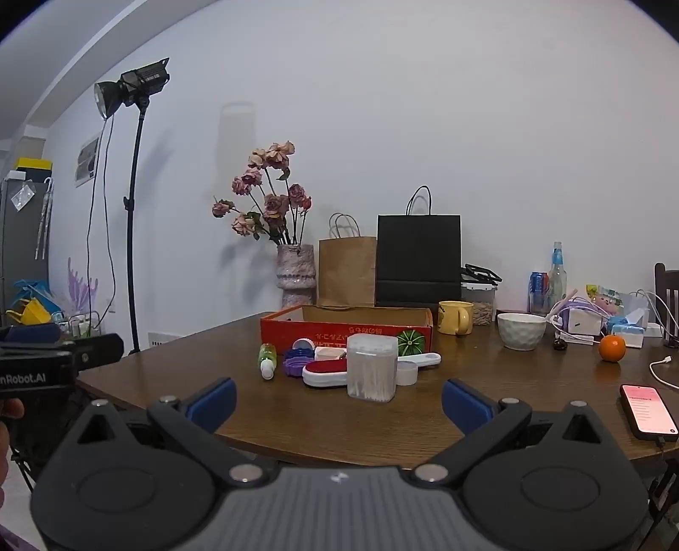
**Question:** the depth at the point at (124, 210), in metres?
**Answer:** Its depth is about 1.414 metres.

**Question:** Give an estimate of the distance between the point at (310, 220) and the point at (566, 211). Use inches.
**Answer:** That's roughly 35.6 inches.

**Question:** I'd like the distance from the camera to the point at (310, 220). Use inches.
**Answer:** Estimated at 43.3 inches.

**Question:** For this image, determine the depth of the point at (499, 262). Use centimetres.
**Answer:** The camera is 92.6 centimetres from the point at (499, 262).

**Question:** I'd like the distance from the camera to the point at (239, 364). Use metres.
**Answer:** 0.557 metres, roughly.

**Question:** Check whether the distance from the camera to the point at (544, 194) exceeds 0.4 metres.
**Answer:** yes

